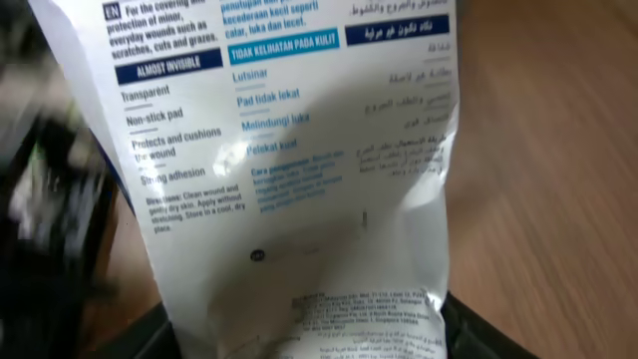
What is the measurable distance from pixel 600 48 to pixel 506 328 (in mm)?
399

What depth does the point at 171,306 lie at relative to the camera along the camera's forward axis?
0.228 ft

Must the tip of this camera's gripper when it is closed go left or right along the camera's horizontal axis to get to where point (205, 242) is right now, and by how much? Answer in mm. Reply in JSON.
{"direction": "left", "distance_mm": 23}

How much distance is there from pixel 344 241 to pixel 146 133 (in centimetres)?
4.5

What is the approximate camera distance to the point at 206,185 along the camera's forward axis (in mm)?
64

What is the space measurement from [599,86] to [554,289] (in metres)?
0.276

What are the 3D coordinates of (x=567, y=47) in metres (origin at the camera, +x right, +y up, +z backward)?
(0.348, 0.181, -0.443)

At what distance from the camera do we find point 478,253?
13.21 inches

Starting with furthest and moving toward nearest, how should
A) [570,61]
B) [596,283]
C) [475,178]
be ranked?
[570,61]
[475,178]
[596,283]

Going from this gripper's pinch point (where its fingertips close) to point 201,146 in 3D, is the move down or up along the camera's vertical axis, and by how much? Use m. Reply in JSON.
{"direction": "up", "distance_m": 0.041}

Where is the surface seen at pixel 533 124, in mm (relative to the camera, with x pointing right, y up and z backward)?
(269, 67, -396)

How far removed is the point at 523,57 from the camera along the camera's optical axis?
44.7cm

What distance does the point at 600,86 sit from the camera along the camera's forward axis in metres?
0.405

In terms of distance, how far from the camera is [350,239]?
0.070 meters

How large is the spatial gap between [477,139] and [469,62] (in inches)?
5.22

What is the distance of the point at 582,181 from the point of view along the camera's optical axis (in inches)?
13.88

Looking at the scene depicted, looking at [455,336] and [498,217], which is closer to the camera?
[455,336]

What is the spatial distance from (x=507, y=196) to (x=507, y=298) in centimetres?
11.1

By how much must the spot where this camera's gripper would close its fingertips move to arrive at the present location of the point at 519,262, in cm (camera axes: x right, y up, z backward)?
(20.7, -5.1, -23.0)

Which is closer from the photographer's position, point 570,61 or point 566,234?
point 566,234

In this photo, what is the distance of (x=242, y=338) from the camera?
7.3 cm

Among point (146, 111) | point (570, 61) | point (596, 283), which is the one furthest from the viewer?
point (570, 61)

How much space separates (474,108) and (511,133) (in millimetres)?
56

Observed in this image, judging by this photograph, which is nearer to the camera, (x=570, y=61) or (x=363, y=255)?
(x=363, y=255)

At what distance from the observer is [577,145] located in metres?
0.373

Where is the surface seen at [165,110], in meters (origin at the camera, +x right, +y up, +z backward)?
(-0.028, 0.013, -0.061)

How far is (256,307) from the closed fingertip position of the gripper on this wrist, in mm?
26
